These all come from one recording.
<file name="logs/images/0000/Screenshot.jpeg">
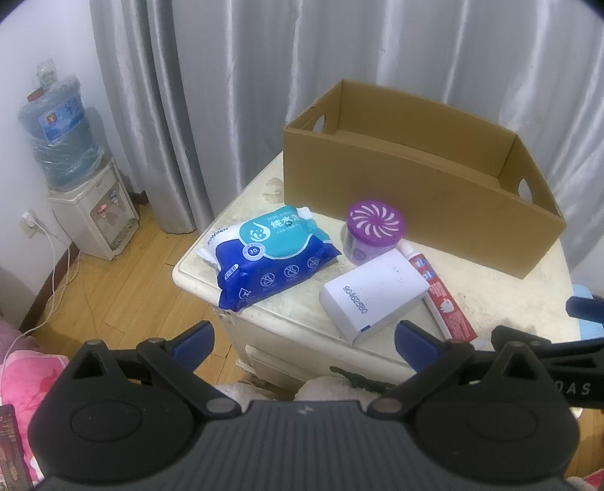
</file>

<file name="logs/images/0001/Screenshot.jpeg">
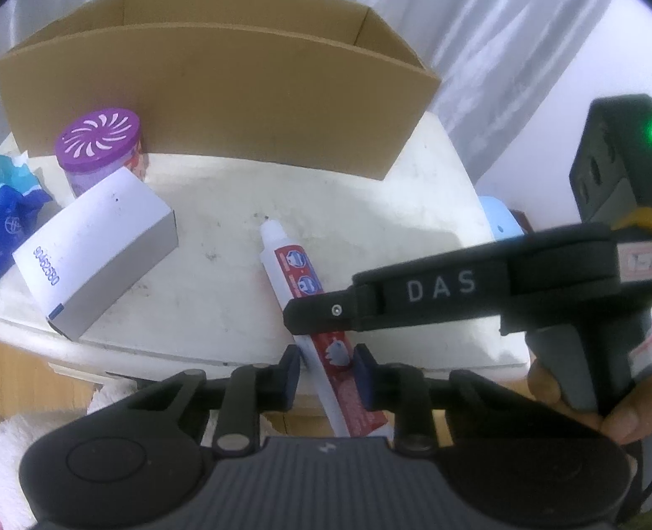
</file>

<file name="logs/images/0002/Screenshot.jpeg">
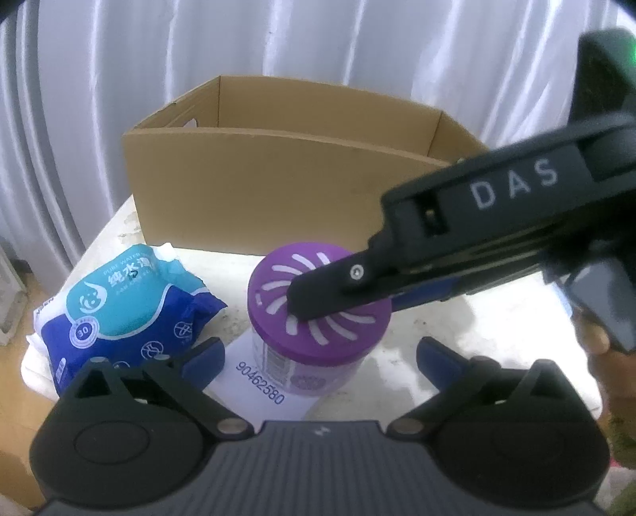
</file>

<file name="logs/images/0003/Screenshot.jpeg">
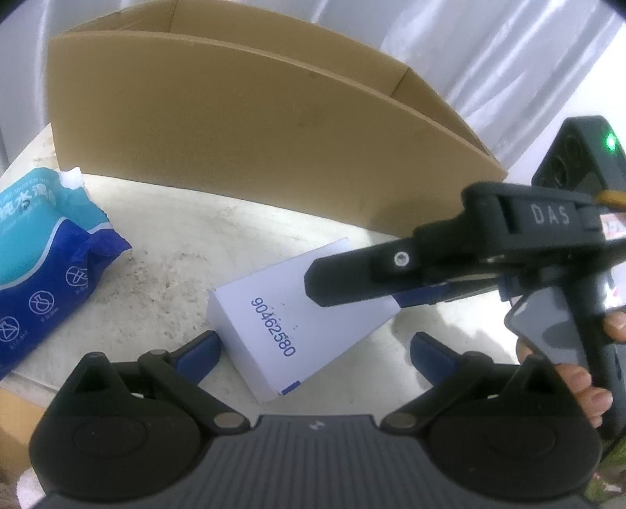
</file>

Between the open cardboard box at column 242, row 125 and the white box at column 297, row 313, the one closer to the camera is the white box.
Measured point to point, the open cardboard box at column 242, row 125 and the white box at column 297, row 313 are 5 inches apart.
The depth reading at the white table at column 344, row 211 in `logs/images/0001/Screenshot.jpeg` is 10 inches.
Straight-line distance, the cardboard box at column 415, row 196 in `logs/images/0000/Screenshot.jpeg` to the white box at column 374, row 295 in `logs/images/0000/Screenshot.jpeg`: 5 inches.
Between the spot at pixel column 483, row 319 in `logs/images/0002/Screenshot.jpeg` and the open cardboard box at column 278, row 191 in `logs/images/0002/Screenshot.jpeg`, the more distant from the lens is the spot at pixel column 483, row 319 in `logs/images/0002/Screenshot.jpeg`.
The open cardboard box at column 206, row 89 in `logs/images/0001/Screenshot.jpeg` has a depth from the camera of 7 inches.
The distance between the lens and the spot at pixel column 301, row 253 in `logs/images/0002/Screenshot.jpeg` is 6 inches.
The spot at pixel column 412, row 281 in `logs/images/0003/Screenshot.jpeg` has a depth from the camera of 4 inches.
